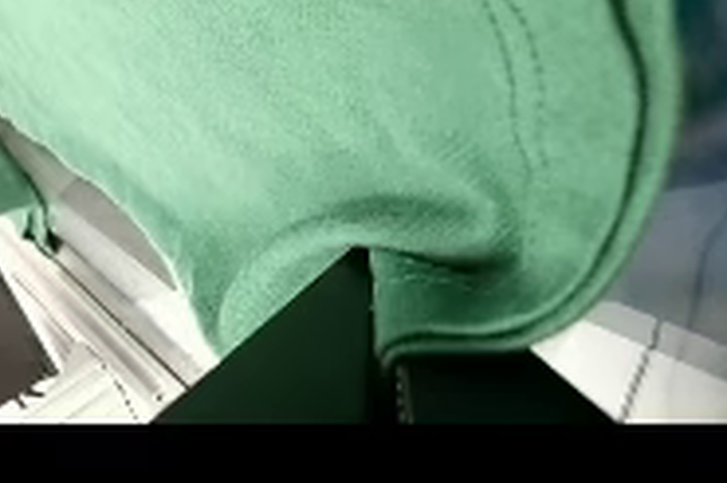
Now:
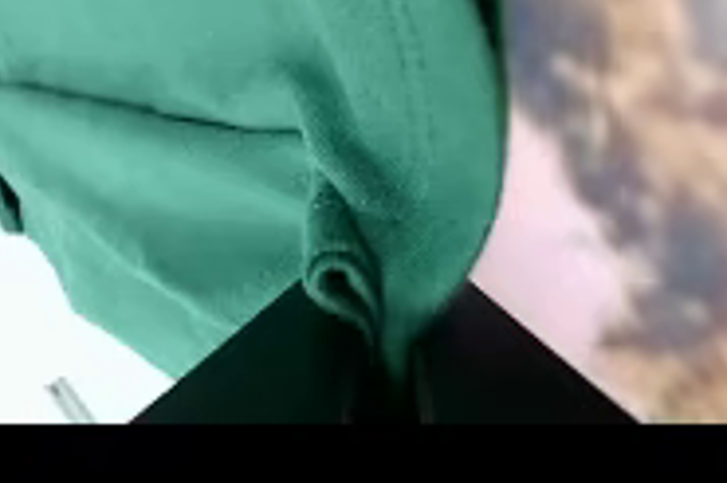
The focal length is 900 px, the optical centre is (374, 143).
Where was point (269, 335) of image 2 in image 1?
on the gripper
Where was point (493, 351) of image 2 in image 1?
on the gripper
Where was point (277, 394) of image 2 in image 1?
on the gripper
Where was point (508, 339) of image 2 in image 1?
on the gripper
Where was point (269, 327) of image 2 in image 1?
on the gripper
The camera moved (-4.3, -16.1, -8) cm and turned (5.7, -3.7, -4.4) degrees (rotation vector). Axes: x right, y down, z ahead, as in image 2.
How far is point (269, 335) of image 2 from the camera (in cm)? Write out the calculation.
Match in image 1: it moves with the camera, so can't triangulate
Depth by eye ~ 14.4 cm
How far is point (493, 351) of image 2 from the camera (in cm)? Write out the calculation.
Match in image 1: it moves with the camera, so can't triangulate
Depth by eye ~ 13.9 cm
